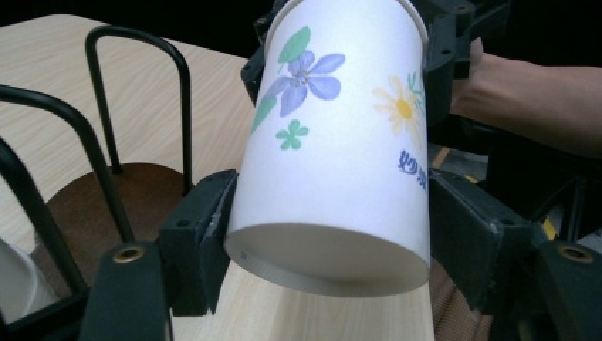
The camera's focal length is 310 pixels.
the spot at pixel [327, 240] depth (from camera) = 63 mm
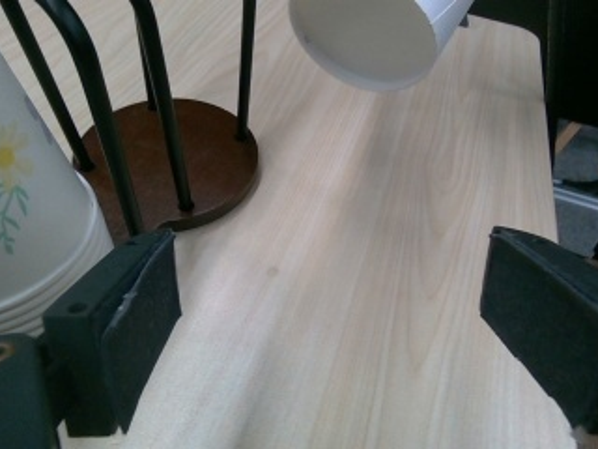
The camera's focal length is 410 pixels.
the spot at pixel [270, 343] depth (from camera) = 186 mm
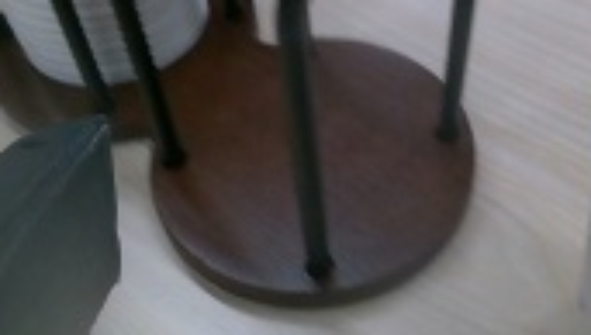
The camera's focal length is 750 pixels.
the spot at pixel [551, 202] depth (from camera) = 240 mm
